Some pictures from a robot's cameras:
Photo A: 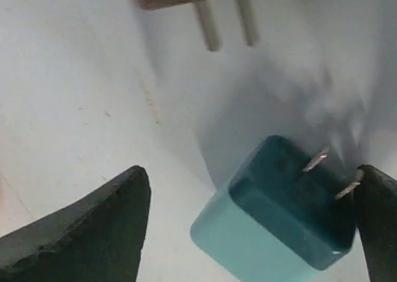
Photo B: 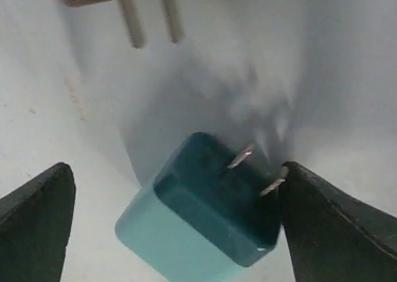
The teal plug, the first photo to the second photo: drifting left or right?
left
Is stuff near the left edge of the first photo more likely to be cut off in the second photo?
yes
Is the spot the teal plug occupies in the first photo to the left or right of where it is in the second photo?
right
